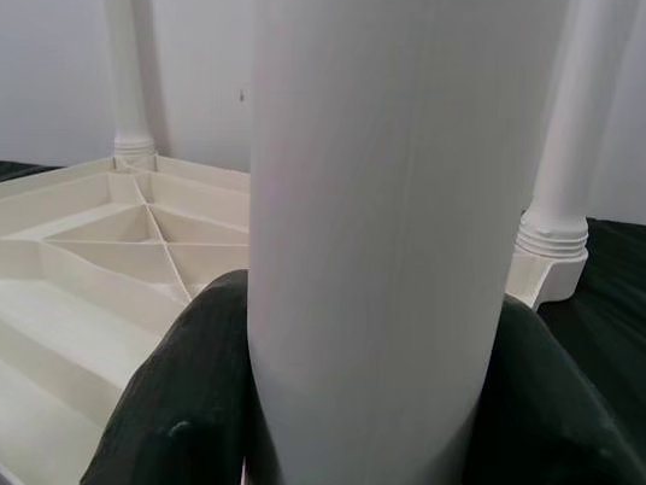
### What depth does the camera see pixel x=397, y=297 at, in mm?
It's roughly 54 mm from the lens.

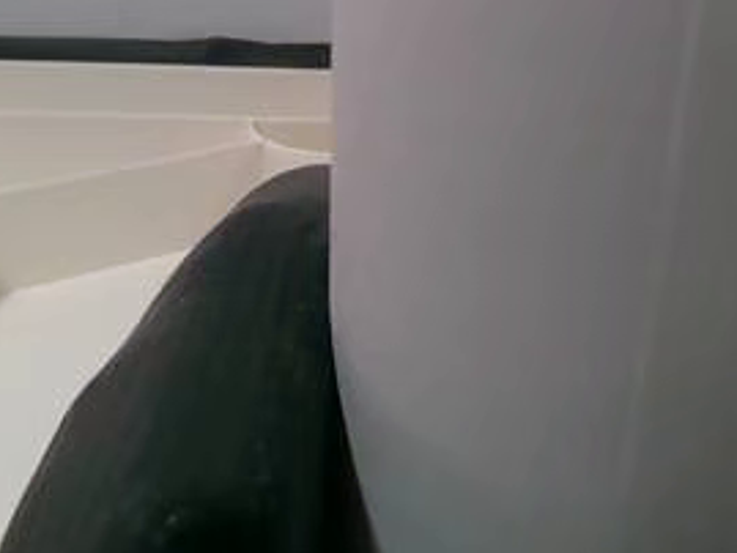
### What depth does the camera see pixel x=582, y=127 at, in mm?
It's roughly 53 mm from the lens.

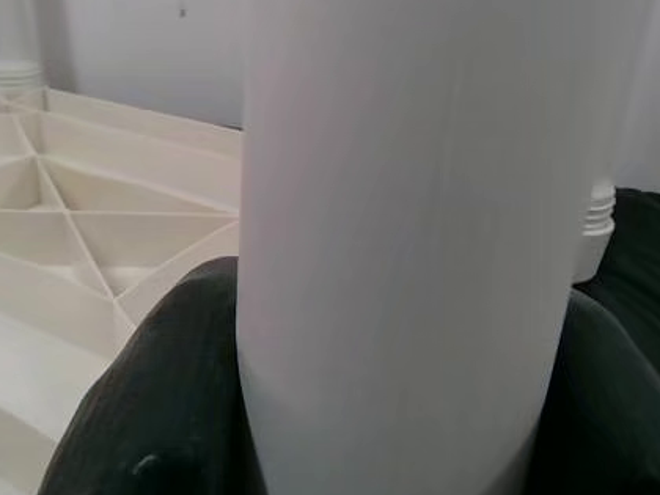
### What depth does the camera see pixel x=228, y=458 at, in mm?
It's roughly 61 mm from the lens.

